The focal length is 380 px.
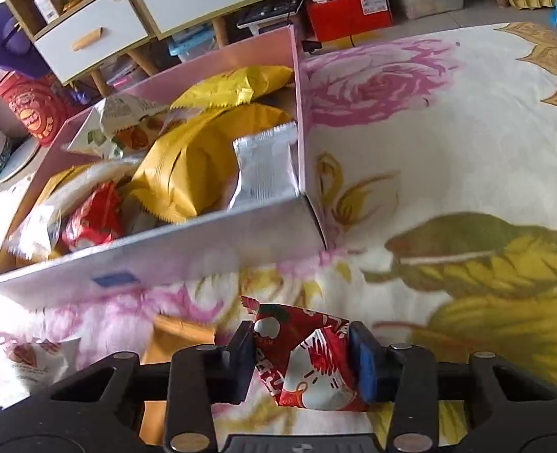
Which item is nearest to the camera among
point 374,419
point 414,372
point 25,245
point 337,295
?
point 414,372

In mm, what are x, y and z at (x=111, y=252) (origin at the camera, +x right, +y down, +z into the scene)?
(-88, 13, 186)

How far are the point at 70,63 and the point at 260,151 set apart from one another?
113.1 centimetres

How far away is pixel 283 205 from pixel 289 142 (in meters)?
0.047

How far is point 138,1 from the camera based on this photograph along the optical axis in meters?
0.868

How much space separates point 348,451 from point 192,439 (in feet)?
0.088

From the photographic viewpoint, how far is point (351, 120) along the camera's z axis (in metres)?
0.249

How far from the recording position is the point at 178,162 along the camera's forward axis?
8.08 inches

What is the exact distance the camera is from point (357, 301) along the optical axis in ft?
0.559

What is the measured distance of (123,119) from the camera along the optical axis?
27.0cm

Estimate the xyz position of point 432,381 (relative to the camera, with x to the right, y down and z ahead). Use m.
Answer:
(0.034, 0.034, 0.074)

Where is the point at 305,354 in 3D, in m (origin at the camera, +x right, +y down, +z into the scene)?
(0.009, 0.042, 0.120)

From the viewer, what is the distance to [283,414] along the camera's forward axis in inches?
5.89

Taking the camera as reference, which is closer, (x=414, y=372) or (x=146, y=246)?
(x=414, y=372)

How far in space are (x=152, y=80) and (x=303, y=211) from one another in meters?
0.229

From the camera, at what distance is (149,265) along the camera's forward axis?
196 millimetres

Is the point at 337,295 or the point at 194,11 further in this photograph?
the point at 194,11

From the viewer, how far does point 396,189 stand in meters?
0.201

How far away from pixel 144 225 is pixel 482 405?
19.8 centimetres

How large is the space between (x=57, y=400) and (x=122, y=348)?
0.141 metres

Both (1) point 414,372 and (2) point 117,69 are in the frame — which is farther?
(2) point 117,69

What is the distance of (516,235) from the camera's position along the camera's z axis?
0.159 meters

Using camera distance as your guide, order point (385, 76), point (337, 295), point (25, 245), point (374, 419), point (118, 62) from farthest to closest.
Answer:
point (118, 62), point (385, 76), point (25, 245), point (337, 295), point (374, 419)
